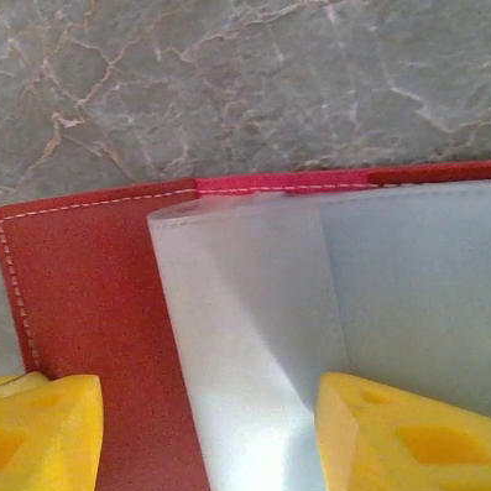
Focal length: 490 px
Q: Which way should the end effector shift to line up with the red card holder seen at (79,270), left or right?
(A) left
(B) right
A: A
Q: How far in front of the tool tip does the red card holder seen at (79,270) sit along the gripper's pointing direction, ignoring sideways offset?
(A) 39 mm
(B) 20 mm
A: A
